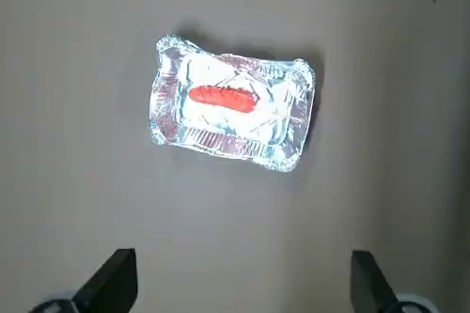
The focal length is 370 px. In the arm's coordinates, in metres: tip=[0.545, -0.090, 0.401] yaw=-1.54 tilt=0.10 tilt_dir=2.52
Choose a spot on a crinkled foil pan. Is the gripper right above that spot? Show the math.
Crinkled foil pan: at (294, 126)
Going straight down, the gripper lands at: (280, 118)
Error right in the image ≈ 0.021 m
Error up in the image ≈ -0.011 m
Image right, in the arm's axes = (cos(yaw), sin(yaw)) = (cos(-1.54), sin(-1.54)) = (0.031, -1.000)
Image up, in the arm's axes = (-sin(yaw), cos(yaw)) = (1.000, 0.031)
Move = error right × image right + error up × image up = 0.021 × (0.031, -1.000) + (-0.011) × (1.000, 0.031) = (-0.010, -0.021) m
Target = tip + move = (0.545, -0.090) + (-0.010, -0.021) = (0.535, -0.111) m
Length of the move = √((-0.010)² + (-0.021)²) = 0.023 m
Lined up (within 0.02 m)? 0.023 ≥ 0.02, so no
